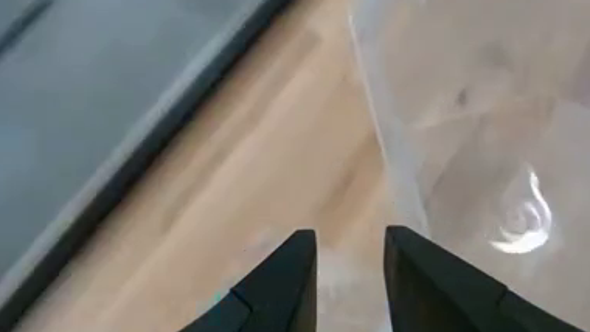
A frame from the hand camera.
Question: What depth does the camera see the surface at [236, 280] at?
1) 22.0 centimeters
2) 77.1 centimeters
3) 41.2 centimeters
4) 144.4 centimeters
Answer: 3

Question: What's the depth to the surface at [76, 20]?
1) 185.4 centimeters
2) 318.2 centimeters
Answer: 1

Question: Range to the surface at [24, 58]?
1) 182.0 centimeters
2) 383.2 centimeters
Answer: 1

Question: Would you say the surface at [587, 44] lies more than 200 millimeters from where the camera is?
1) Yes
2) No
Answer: 1

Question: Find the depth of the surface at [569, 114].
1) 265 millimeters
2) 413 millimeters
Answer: 2

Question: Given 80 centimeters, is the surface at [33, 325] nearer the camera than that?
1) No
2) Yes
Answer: 2

